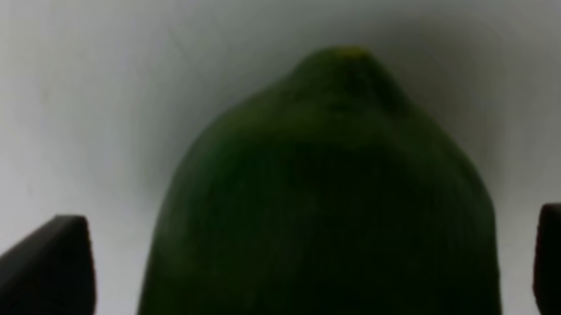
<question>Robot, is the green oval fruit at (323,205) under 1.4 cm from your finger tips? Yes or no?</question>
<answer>no</answer>
